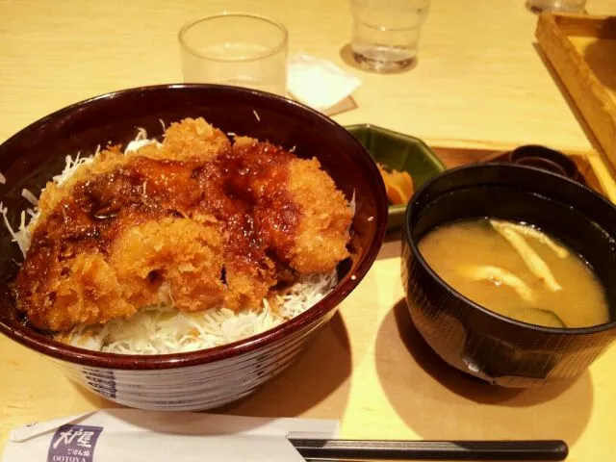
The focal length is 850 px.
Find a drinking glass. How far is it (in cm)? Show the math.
Position in the image: (236, 51)
Endpoints: (180, 43), (286, 59)
Apparent size = sqrt((286 - 180)^2 + (59 - 43)^2) = 107 px
Actual size: about 7.4 cm
Distance from the camera = focal length * actual size / apparent size = 850 * 7.4 / 107 = 58.8 cm
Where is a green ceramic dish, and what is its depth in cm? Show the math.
Position in the image: (398, 159)
Endpoints: (369, 124), (418, 187)
Apparent size = sqrt((418 - 369)^2 + (187 - 124)^2) = 80 px
Actual size: about 4.8 cm
Distance from the camera = focal length * actual size / apparent size = 850 * 4.8 / 80 = 51.0 cm
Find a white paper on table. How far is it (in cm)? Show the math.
Position in the image: (320, 83)
Endpoints: (287, 67), (353, 102)
Apparent size = sqrt((353 - 287)^2 + (102 - 67)^2) = 75 px
Actual size: about 5.2 cm
Distance from the camera = focal length * actual size / apparent size = 850 * 5.2 / 75 = 58.9 cm
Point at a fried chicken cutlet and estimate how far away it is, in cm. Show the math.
Position in the image: (179, 228)
Endpoints: (23, 266), (344, 196)
Apparent size = sqrt((344 - 23)^2 + (266 - 196)^2) = 329 px
Actual size: about 15.2 cm
Distance from the camera = focal length * actual size / apparent size = 850 * 15.2 / 329 = 39.3 cm
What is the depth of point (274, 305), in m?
0.399
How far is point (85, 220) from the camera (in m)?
0.398
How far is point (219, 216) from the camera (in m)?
0.403
